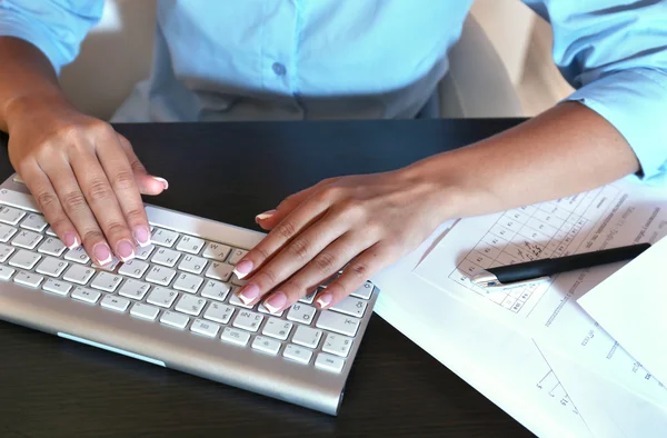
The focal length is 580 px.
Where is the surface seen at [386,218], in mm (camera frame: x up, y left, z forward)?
(0, -47, 523)

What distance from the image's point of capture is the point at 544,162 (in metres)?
0.58

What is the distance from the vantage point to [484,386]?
1.40 feet

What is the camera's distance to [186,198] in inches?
22.9

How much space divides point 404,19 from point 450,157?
264 mm

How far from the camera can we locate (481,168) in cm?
58

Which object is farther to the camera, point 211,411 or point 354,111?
point 354,111

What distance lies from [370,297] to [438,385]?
0.29 ft

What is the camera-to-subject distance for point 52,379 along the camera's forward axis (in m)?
0.42

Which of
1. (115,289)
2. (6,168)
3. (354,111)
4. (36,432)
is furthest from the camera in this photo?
(354,111)

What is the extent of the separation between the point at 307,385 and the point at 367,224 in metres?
0.17

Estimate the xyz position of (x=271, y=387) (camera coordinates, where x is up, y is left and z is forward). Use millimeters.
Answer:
(-118, 43, 406)

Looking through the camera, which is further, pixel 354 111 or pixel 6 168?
pixel 354 111

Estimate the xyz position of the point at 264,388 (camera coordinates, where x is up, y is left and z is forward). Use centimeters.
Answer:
(-12, 5, 41)

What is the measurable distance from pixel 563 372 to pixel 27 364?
15.6 inches

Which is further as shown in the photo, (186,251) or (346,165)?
(346,165)

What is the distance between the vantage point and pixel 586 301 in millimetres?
478

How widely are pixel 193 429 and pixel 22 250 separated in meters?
0.22

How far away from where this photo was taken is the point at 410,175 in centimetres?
57

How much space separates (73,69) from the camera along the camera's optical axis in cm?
96

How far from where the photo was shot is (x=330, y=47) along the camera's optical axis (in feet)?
2.53

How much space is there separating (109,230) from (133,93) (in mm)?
524

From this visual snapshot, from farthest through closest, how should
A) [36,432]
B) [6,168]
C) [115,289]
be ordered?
[6,168], [115,289], [36,432]
